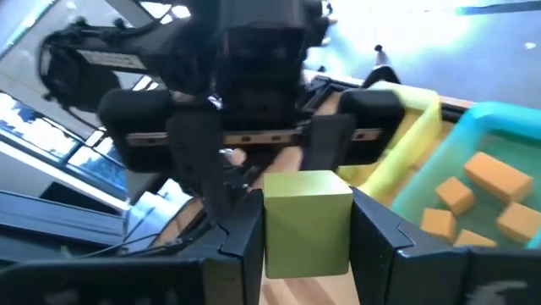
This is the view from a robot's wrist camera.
**Say how much deeper the teal bin seen at (507,127) sits than the light green cube-shaped block seen at (306,222).**
around 0.261 m

**Determine whether the spot at (8,96) is positioned at a distance of less than 5 m from the camera. True or false?**
true

**Quick one: depth of the spot at (207,187)?**
around 0.185 m

**Work out whether the spot at (396,33) or the spot at (56,91) is the more distant one.**
the spot at (396,33)

**How far is the spot at (35,257) from where the picture was taken?**
around 2.291 m

**Compute the norm of the vector from the teal bin seen at (507,127) to the spot at (56,91).**
around 0.606 m

**How far is the spot at (420,40) located from the light green cube-shaped block seen at (306,222)?**
around 2.187 m

**Can you tell how far the spot at (420,40) is from the camera?**
around 1.870 m

